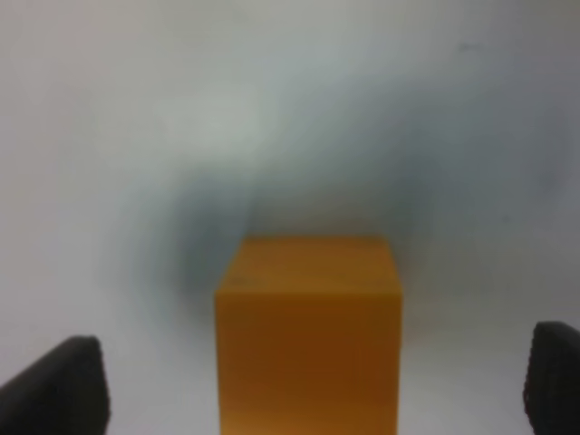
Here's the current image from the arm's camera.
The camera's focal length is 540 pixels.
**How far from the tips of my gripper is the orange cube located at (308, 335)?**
0.008 m

